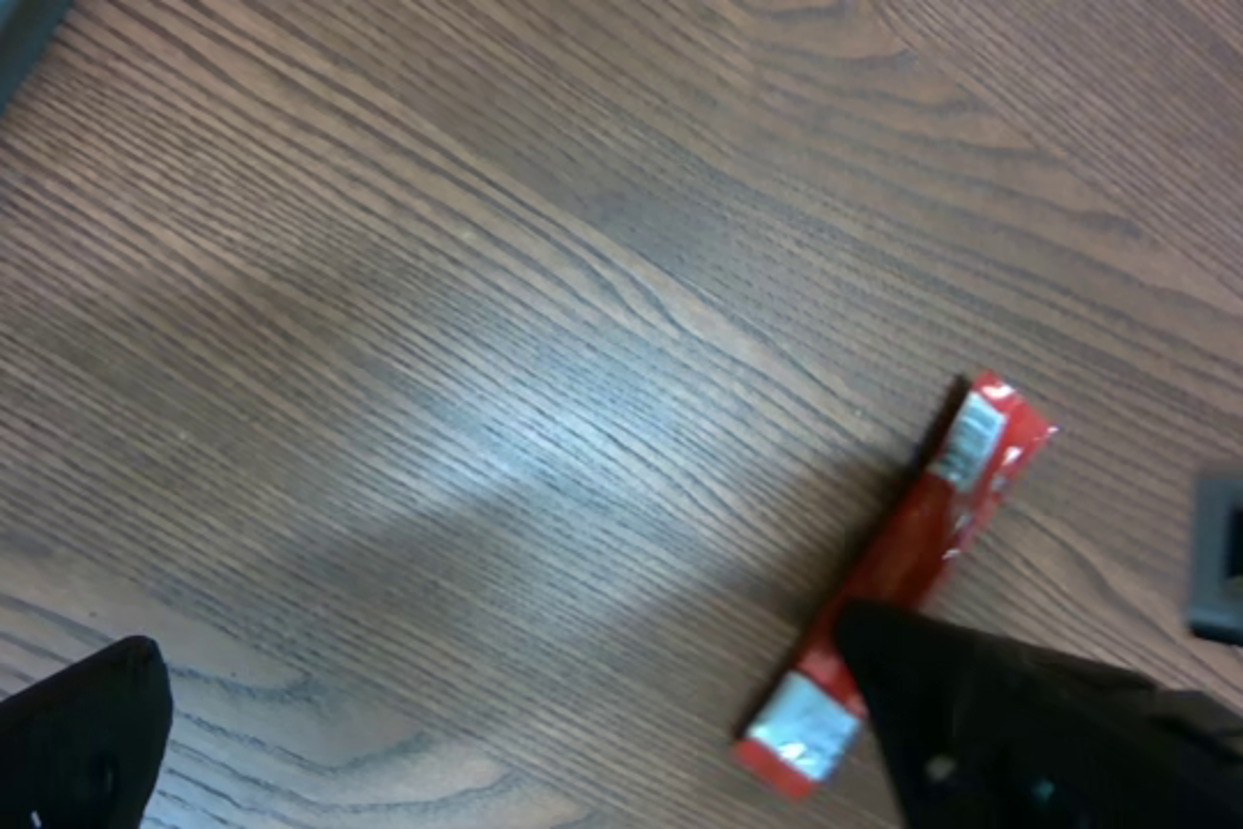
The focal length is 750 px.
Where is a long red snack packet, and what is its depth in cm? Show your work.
Position in the image: (809, 721)
Endpoints: (766, 782), (1018, 394)
Size in the image = √((1018 - 766)² + (782 - 394)²) = 463 px
Actual size ≈ 16.3 cm
Depth = focal length · actual size / size in the image = 750 · 16.3 / 463 = 26.4 cm
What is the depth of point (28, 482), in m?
0.201
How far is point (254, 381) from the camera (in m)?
0.214
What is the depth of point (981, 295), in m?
0.271
